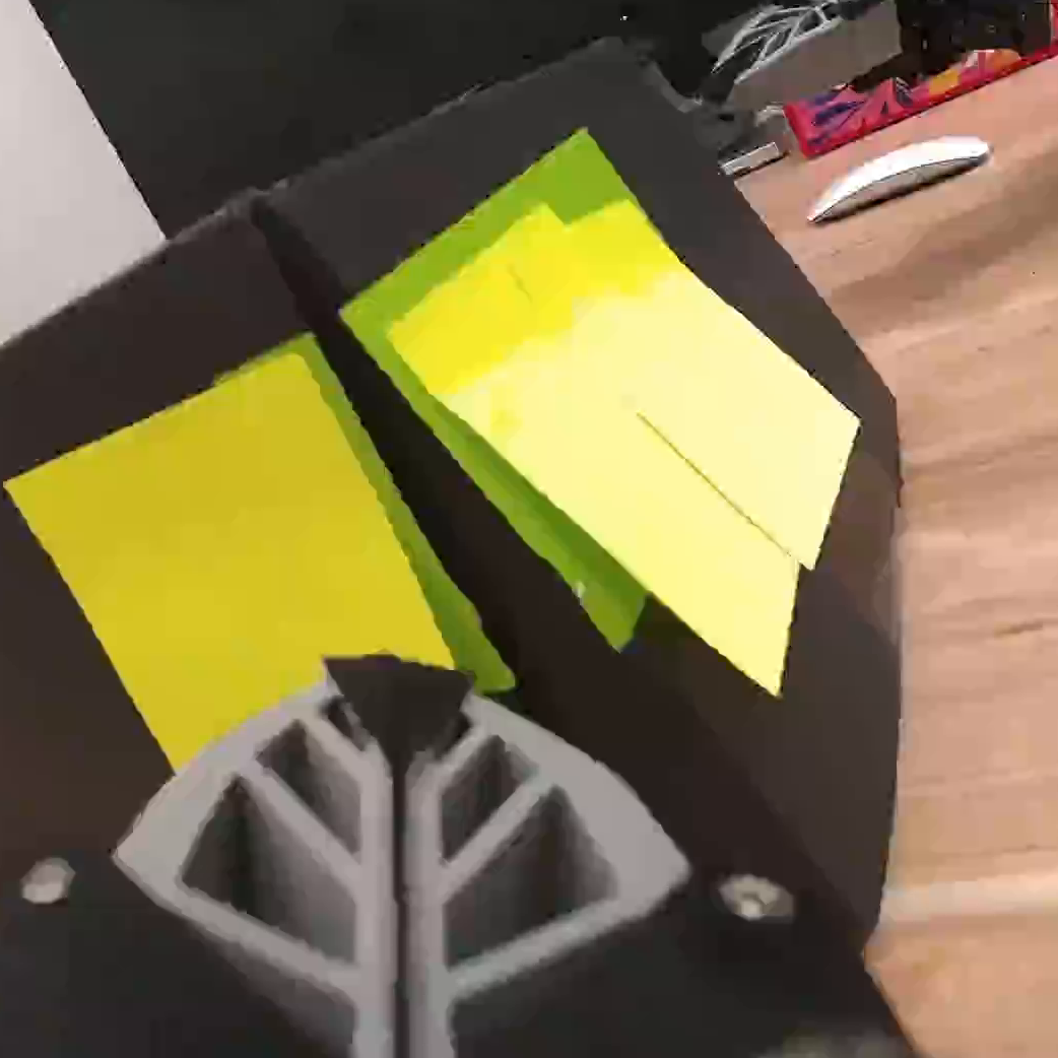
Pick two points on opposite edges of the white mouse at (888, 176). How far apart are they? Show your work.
True size ≈ 10.5 cm
Edges: (812, 205), (986, 141)
Apparent size = √((986 - 812)² + (205 - 141)²) = 185 px
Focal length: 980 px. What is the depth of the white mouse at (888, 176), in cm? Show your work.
Depth = focal length × true size / apparent size = 980 × 10.5 / 185 = 55.6 cm
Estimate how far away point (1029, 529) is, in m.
0.235
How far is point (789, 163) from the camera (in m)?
0.840
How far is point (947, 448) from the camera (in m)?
0.290
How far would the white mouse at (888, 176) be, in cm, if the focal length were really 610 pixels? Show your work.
Depth = focal length × true size / apparent size = 610 × 10.5 / 185 = 34.6 cm
